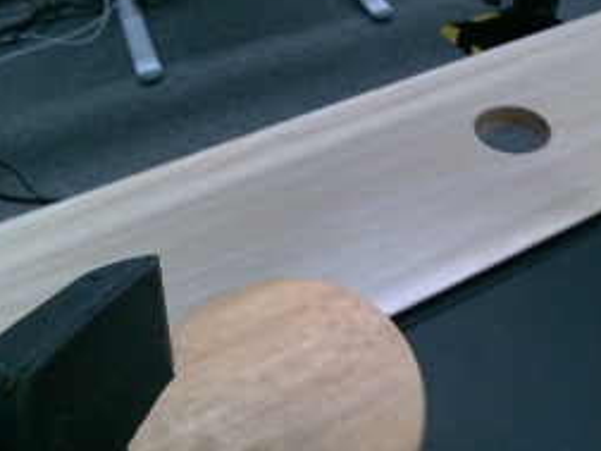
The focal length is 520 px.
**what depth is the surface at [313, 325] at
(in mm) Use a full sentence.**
Seen from the camera, the surface at [313, 325] lies at a depth of 130 millimeters.

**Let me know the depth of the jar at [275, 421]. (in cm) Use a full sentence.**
The estimated depth of the jar at [275, 421] from the camera is 11.6 centimeters.

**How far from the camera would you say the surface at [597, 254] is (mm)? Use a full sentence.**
The range from the camera to the surface at [597, 254] is 233 millimeters.

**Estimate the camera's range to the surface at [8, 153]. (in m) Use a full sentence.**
Looking through the camera, the surface at [8, 153] is about 1.420 meters away.

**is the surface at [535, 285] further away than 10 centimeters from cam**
yes

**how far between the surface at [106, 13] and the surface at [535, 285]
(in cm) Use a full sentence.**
The actual distance between the surface at [106, 13] and the surface at [535, 285] is close to 193.6 centimeters.

